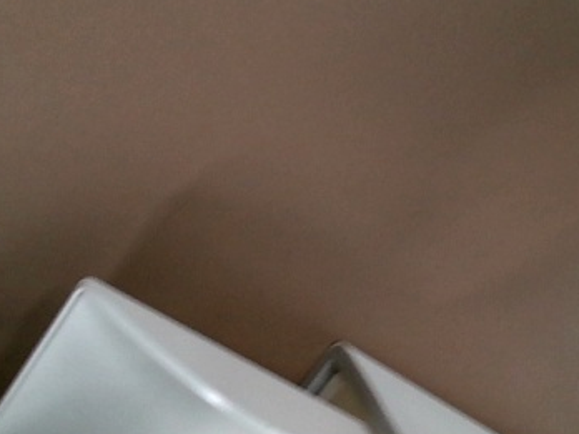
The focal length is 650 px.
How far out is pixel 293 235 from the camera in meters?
0.377

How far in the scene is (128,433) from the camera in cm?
30.8

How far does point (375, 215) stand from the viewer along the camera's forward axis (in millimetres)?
384

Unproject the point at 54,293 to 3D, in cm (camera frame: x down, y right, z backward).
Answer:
(4.3, -13.1, -35.7)

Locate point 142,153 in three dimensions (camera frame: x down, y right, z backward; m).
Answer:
(-0.033, -0.077, -0.344)

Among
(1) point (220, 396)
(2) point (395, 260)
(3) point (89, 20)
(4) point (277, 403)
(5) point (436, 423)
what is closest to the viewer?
(1) point (220, 396)

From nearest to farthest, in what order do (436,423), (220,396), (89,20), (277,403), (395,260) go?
(220,396), (277,403), (89,20), (436,423), (395,260)

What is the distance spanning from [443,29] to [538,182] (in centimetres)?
11.6

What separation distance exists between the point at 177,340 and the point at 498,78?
0.774 feet

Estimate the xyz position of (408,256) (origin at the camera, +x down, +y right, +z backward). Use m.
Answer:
(0.025, 0.074, -0.398)

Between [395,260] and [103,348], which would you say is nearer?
[103,348]

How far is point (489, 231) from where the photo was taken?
0.404m

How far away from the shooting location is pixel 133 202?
35.1cm

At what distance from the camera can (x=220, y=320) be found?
1.260 ft

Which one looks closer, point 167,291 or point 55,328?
point 55,328

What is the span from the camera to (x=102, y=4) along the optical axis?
1.042 ft

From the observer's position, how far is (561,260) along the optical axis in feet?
1.390

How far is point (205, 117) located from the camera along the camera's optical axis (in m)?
0.345

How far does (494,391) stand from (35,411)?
1.016 ft

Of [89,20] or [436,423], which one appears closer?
[89,20]

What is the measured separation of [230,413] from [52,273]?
0.519ft

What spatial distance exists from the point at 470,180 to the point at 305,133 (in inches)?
4.23

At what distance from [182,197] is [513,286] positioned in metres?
0.225
